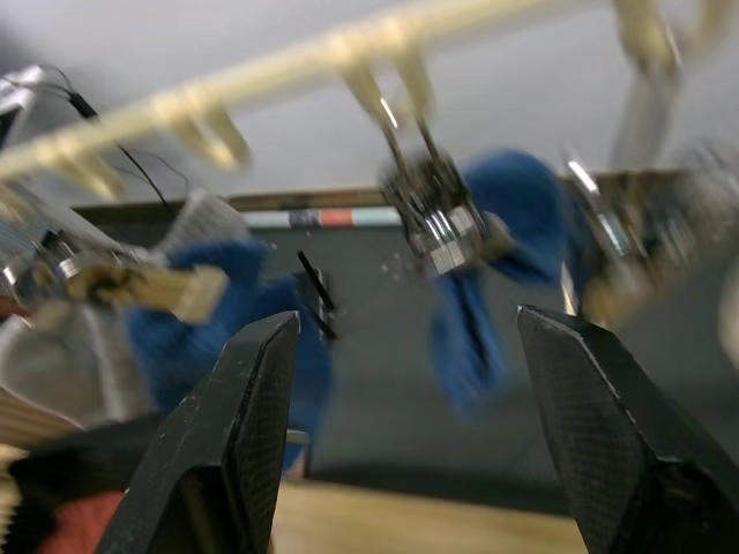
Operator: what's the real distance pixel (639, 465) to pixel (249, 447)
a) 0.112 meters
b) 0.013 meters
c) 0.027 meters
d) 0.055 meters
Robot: d) 0.055 meters
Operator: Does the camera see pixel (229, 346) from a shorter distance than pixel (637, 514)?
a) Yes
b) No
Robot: b) No
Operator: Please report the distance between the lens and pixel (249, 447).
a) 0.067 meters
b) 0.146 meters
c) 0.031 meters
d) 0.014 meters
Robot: a) 0.067 meters
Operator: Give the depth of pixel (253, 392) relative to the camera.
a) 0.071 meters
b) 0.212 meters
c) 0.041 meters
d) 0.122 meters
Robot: a) 0.071 meters
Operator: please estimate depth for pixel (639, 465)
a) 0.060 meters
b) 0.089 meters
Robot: a) 0.060 meters
